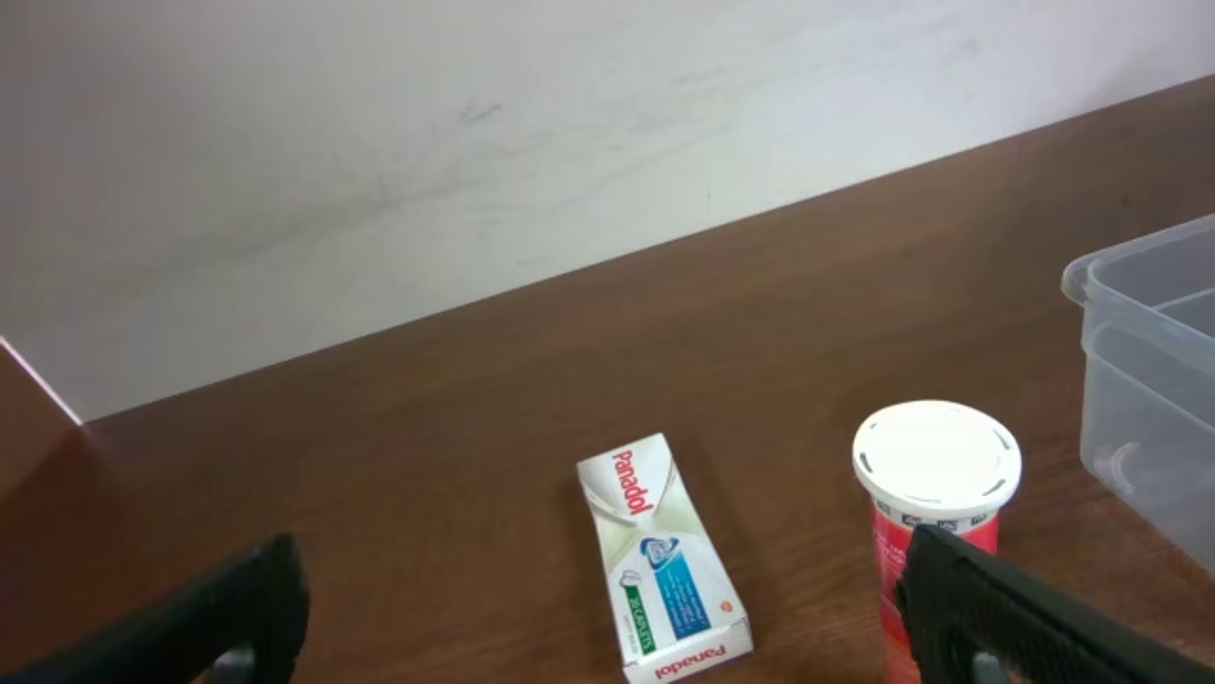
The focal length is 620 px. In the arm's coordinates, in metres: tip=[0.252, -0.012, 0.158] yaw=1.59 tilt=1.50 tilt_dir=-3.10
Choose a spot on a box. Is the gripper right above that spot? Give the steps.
Box: at (676, 607)
Spot straight below the gripper: below the image
Gap right in the image: about -0.011 m
Gap up in the image: about 0.095 m
Image right, in the arm's axes = (cos(yaw), sin(yaw)) = (cos(1.59), sin(1.59)) = (-0.019, 1.000)
Image up, in the arm's axes = (-sin(yaw), cos(yaw)) = (-1.000, -0.019)
Move = gap right * image right + gap up * image up = -0.011 * (-0.019, 1.000) + 0.095 * (-1.000, -0.019) = (-0.095, -0.013) m
New position = tip + move = (0.252, -0.012) + (-0.095, -0.013) = (0.157, -0.025) m
Length of the move = sqrt((-0.095)^2 + (-0.013)^2) = 0.096 m
Lined up (within 0.02 m)? 0.096 >= 0.02, so no
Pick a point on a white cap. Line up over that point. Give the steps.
White cap: at (934, 449)
Spot straight below the gripper: below the image
Gap right in the image: about 0.070 m
Gap up in the image: about 0.047 m
Image right, in the arm's axes = (cos(yaw), sin(yaw)) = (cos(1.59), sin(1.59)) = (-0.019, 1.000)
Image up, in the arm's axes = (-sin(yaw), cos(yaw)) = (-1.000, -0.019)
Move = gap right * image right + gap up * image up = 0.070 * (-0.019, 1.000) + 0.047 * (-1.000, -0.019) = (-0.048, 0.069) m
New position = tip + move = (0.252, -0.012) + (-0.048, 0.069) = (0.204, 0.057) m
Length of the move = sqrt((-0.048)^2 + 0.069^2) = 0.084 m
Already lined up (within 0.02 m)? 0.084 >= 0.02, so no
